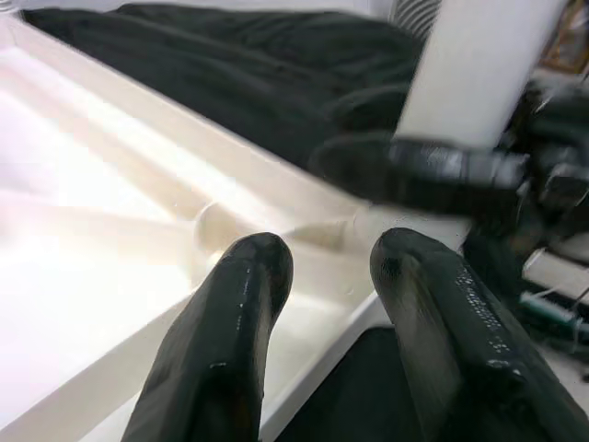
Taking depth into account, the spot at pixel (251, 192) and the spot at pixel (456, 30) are 0.135 meters apart.
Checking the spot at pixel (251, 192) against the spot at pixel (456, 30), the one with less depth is the spot at pixel (456, 30).
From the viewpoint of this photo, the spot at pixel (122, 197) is 0.219 meters away.
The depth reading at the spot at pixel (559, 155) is 0.112 meters.
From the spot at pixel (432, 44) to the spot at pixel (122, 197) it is 0.181 meters.
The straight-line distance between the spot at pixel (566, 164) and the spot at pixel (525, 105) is 0.025 meters.
